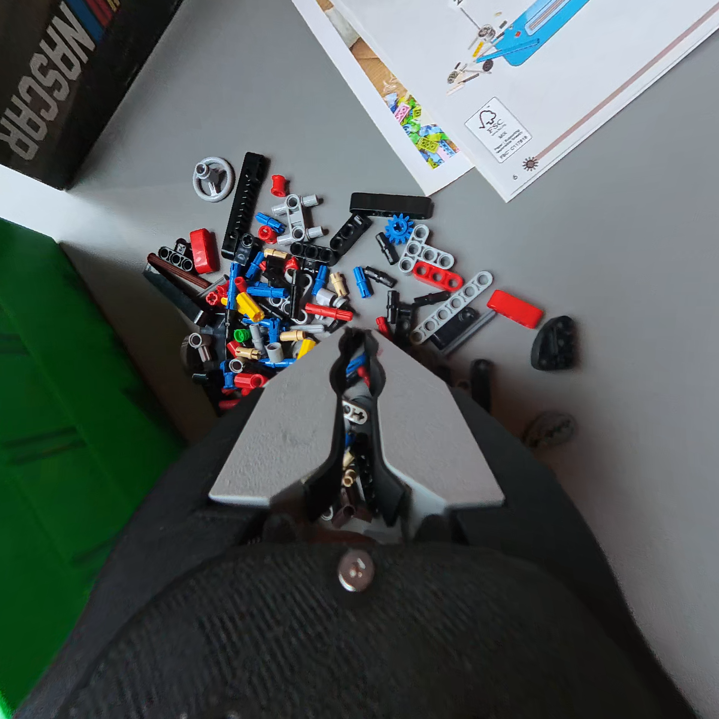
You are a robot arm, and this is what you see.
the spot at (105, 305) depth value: 183mm
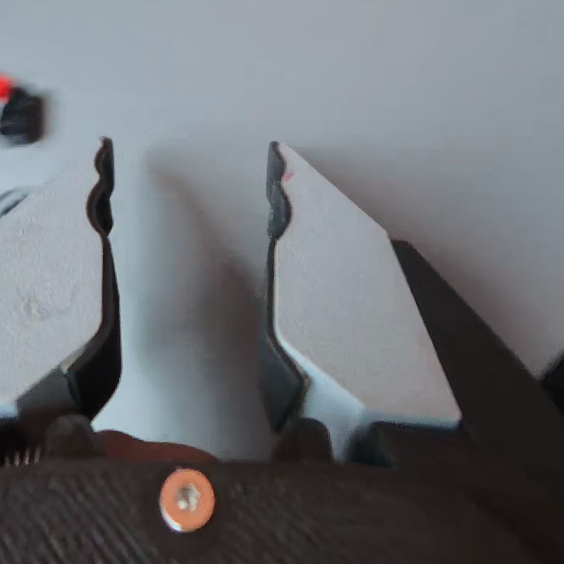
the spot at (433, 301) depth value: 88mm
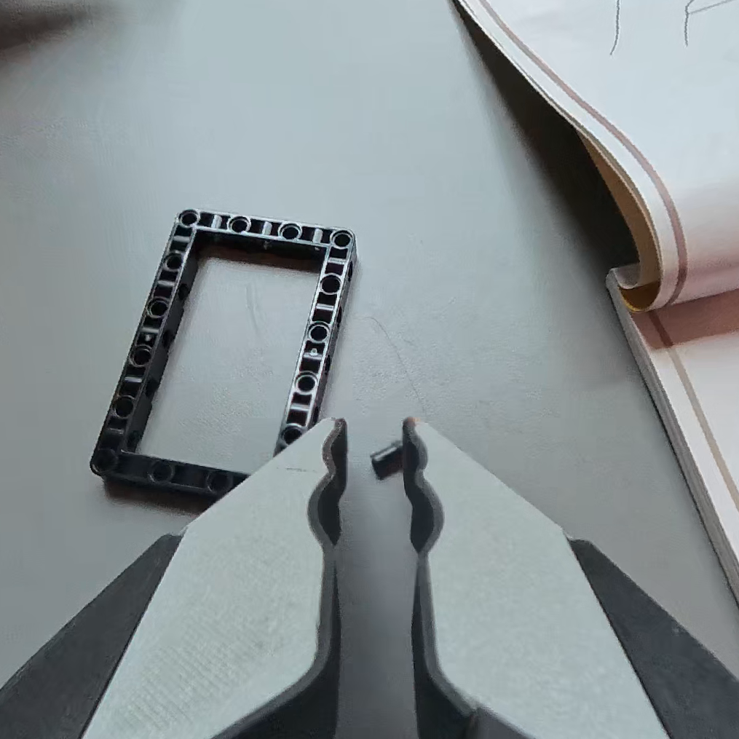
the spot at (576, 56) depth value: 202mm
